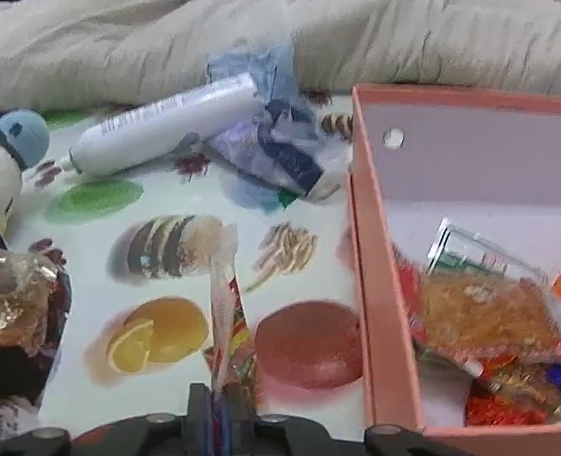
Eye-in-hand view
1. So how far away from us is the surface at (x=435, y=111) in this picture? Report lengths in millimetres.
440
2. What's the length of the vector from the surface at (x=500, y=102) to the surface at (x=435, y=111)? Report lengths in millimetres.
63
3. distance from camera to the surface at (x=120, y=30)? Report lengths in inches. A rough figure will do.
28
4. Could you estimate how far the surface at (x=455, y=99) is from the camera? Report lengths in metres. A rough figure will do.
0.43
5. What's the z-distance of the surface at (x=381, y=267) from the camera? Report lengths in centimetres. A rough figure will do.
26
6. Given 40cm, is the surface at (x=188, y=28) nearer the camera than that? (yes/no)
No.
